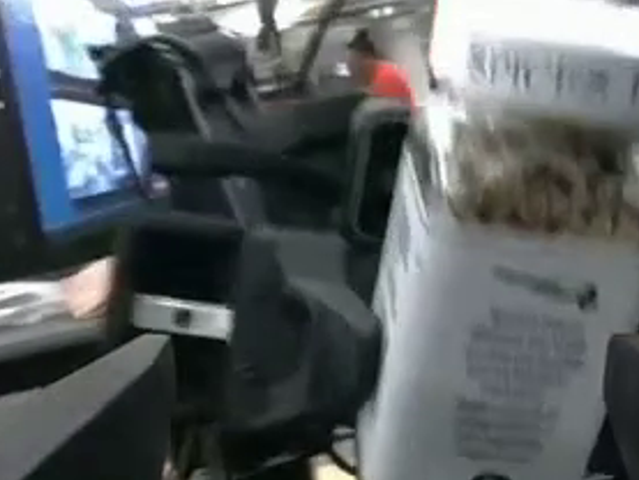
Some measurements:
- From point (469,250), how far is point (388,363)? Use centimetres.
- 3.1 centimetres
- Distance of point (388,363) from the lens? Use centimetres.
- 15.9 centimetres
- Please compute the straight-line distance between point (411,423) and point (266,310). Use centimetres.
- 6.5 centimetres
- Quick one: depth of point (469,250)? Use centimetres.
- 14.6 centimetres
